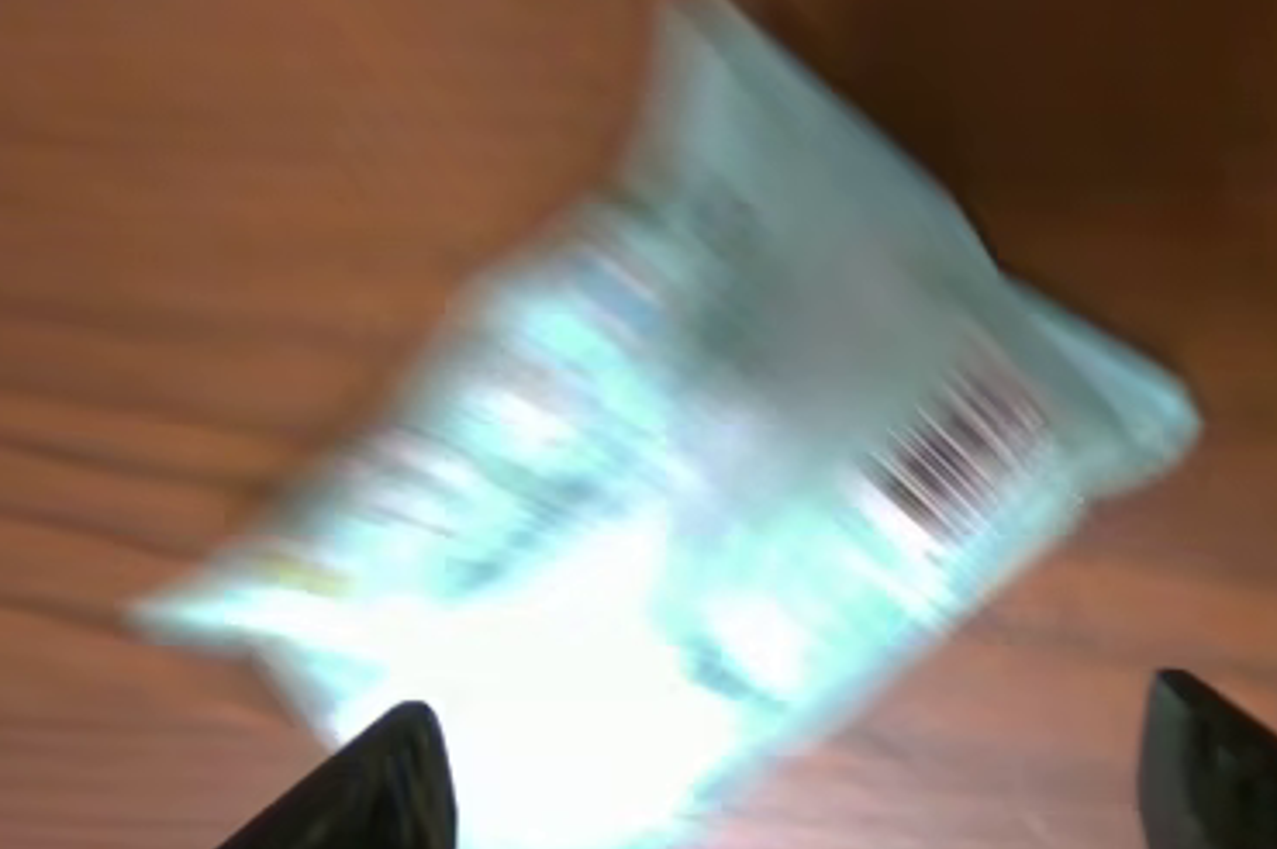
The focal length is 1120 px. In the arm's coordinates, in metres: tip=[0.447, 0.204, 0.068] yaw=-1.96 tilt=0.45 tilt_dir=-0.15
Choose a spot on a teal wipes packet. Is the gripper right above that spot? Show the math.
Teal wipes packet: at (750, 429)
Spot straight below the gripper: (822, 615)
Offset right in the picture ≈ -0.010 m
Offset up in the picture ≈ 0.027 m
Picture right, in the arm's axes = (cos(yaw), sin(yaw)) = (cos(-1.96), sin(-1.96)) = (-0.379, -0.925)
Picture up, in the arm's axes = (-sin(yaw), cos(yaw)) = (0.925, -0.379)
Move = offset right * picture right + offset up * picture up = -0.010 * (-0.379, -0.925) + 0.027 * (0.925, -0.379) = (0.029, -0.001) m
Target = tip + move = (0.447, 0.204) + (0.029, -0.001) = (0.476, 0.203) m
Distance to move = sqrt(0.029^2 + (-0.001)^2) = 0.029 m
Lined up (within 0.02 m)? 0.029 >= 0.02, so no
